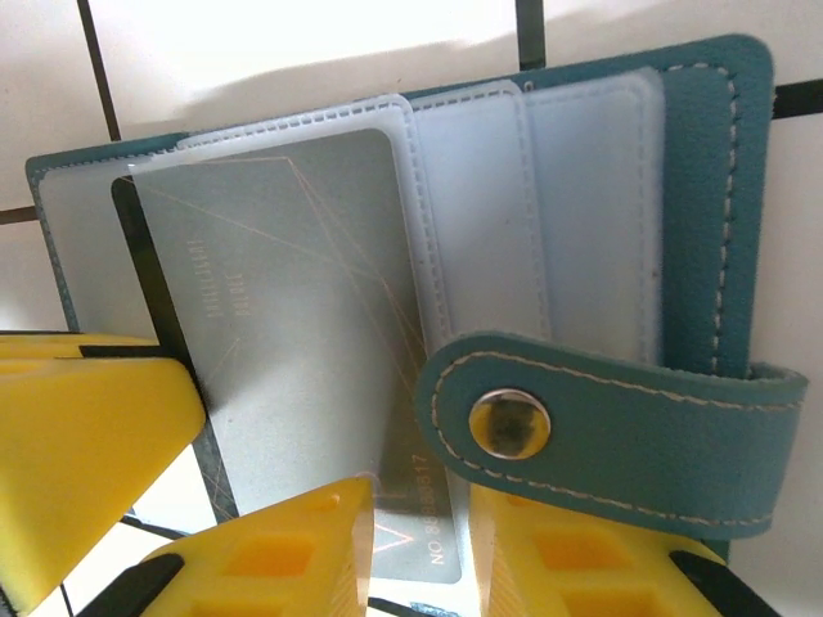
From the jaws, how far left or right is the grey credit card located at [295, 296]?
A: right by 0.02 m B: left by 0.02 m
B
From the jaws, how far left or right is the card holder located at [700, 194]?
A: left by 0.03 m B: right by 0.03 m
B
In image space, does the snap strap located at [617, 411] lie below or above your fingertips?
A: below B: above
B
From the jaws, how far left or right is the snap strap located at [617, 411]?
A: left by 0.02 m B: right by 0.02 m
B
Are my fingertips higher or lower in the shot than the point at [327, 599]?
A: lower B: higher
B
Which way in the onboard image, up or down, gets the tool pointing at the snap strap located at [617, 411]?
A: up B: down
A
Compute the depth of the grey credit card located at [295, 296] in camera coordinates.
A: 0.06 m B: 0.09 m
B
